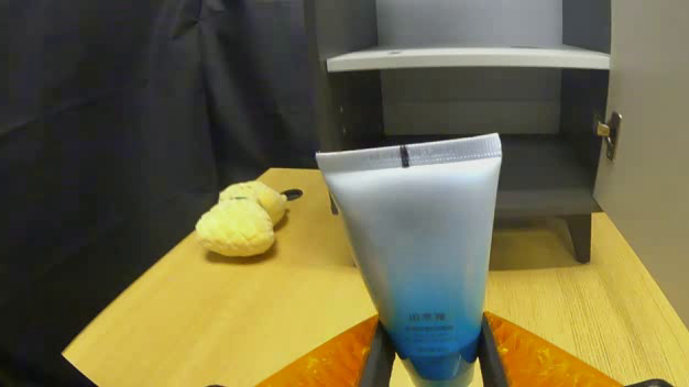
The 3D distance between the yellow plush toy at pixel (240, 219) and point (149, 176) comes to 42.8 cm.
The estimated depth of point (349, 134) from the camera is 44.0 cm.
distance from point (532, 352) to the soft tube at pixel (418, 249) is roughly 6.0 cm
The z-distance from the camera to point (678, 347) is 22.7 cm.
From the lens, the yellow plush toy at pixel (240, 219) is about 53.6 cm away.
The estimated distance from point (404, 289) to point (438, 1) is 58.2 cm.
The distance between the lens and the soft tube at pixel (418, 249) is 9.0 cm.
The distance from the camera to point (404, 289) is 9.9 cm.
